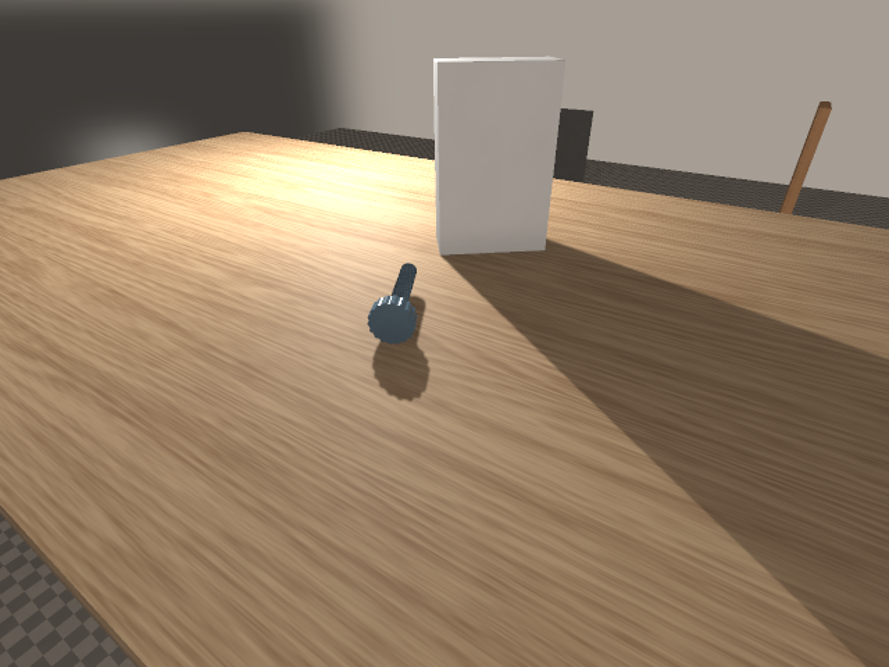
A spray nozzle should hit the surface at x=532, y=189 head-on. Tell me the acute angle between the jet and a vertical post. 90°.
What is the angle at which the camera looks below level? 33°.
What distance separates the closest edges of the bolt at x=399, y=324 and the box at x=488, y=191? 10.1 centimetres.
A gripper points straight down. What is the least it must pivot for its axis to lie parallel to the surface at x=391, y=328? 0°.
